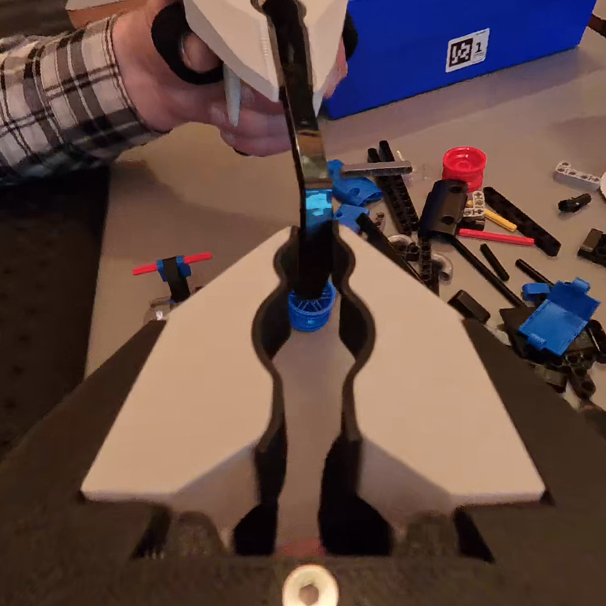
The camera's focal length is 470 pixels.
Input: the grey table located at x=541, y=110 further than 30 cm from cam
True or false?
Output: True
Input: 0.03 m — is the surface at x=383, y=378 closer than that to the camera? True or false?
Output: False
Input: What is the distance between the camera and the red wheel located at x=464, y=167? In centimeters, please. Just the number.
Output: 33.5
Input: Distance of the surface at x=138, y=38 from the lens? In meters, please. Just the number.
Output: 0.270
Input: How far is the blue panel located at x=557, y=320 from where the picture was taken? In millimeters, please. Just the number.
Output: 251
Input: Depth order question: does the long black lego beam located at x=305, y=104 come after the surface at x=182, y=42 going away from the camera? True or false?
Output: False
